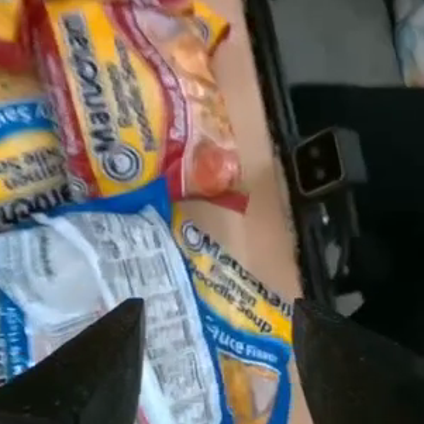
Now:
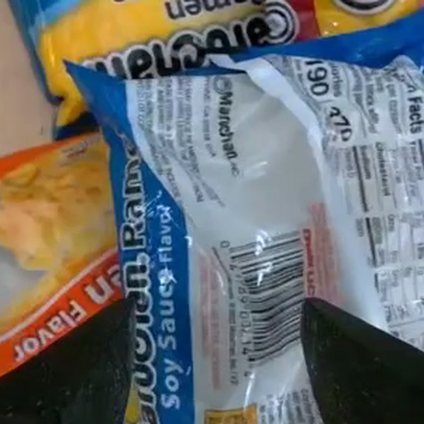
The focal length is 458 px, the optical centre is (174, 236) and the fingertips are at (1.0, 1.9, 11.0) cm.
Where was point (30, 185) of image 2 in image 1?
out of view
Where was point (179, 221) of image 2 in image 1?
[20, 316]
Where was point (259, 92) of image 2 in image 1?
[62, 237]
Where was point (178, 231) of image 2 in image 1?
[19, 322]
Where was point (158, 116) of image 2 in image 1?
[2, 255]
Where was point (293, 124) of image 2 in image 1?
[82, 253]
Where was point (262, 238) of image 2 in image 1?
[70, 318]
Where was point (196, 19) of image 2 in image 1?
[25, 188]
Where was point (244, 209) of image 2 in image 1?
[58, 304]
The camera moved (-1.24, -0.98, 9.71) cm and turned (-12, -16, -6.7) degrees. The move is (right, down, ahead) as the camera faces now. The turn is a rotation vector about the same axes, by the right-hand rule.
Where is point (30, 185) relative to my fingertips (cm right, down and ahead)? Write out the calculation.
Match in image 1: out of view, so can't triangulate
Depth by eye ≈ 14.3 cm
Right of the camera = (x − centre x) × depth / focal length = (30 − 174) × 14.3 / 458 = -4.5 cm
Down from the camera = (y − centre y) × depth / focal length = (185 − 236) × 14.3 / 458 = -1.6 cm
From the fingertips = (right, down, depth) − fingertips = (-4.5, -1.6, 14.3) − (1.0, 1.9, 11.0) = (-5.5, -3.5, 3.3) cm
Between the fingers? no
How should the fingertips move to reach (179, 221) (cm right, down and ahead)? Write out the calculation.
Match in image 1: (20, 316)
Lens distortion: small
With the camera's turn undone = (20, 316) rotated by (12, 16, 6.7) degrees = (152, 207)
Parallax in x = 152 − 179 = -27 px
Pixels from centre = 152 − 174 = -22 px
Depth = (focal length × move right − pixels from centre × move ahead) / parallax = (458 × (-1.24) − (-22) × 9.71) / (-27) = (-567.92 − (-213.62)) / (-27) = -354.3 / (-27) = 13.1 cm
Right of the camera = (x − centre x) × depth / focal length = (179 − 174) × 13.1 / 458 = 0.1 cm
Down from the camera = (y − centre y) × depth / focal length = (221 − 236) × 13.1 / 458 = -0.4 cm
From the fingertips = (right, down, depth) − fingertips = (0.1, -0.4, 13.1) − (1.0, 1.9, 11.0) = (-0.9, -2.3, 2.1) cm
Between the fingers? no
